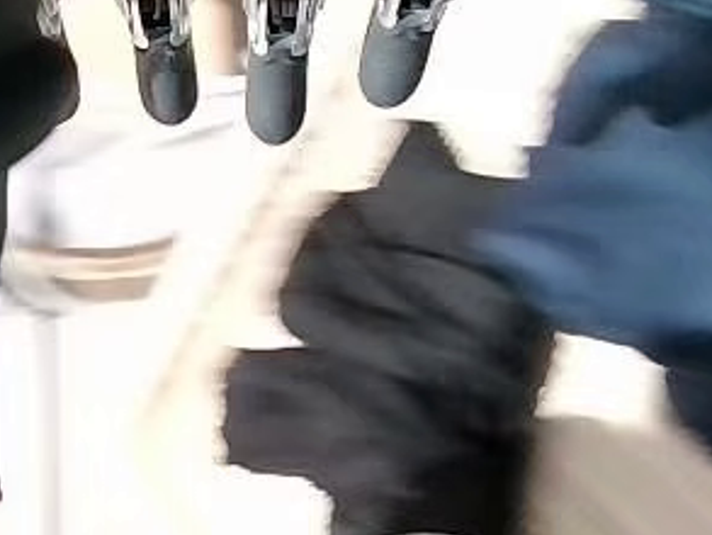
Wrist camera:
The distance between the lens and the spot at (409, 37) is 17.5 centimetres.
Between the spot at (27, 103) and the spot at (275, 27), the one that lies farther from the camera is the spot at (275, 27).
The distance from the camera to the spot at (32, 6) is 5.6 centimetres.
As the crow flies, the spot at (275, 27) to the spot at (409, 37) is 3.0 centimetres.
